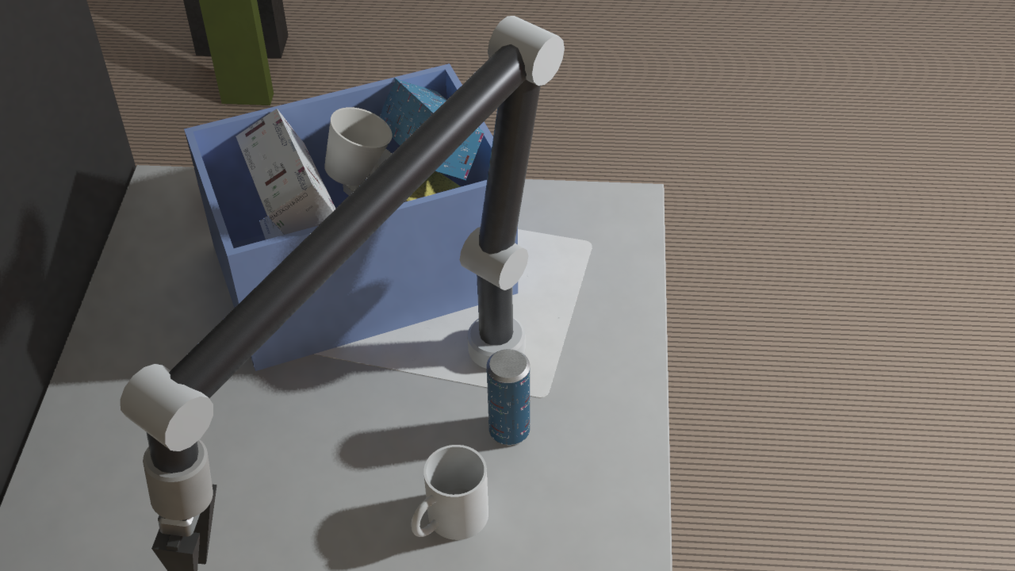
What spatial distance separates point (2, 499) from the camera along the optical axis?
62.95 inches

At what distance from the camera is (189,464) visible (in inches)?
49.34

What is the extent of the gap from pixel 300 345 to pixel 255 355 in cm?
6.1

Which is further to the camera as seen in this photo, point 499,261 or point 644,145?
point 644,145

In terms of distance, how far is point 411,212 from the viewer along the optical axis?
5.371 feet

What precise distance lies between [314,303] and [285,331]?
0.058m

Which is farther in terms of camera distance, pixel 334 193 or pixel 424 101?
pixel 334 193

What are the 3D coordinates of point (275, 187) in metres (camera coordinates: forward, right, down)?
(1.632, -0.294, -0.124)

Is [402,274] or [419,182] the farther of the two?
[402,274]

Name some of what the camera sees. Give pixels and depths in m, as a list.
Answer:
- can (508, 396): 1.567 m
- cup (350, 155): 1.706 m

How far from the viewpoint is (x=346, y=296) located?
5.570 ft

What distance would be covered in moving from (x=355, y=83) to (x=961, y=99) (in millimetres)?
1488

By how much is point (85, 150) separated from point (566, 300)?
0.717 m

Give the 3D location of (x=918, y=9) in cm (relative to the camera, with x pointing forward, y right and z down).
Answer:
(340.0, 108.5, -72.7)

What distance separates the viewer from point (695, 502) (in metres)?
2.354

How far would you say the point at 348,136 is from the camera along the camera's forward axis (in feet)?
5.805

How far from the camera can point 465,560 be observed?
5.016 feet

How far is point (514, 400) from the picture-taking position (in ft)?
5.164
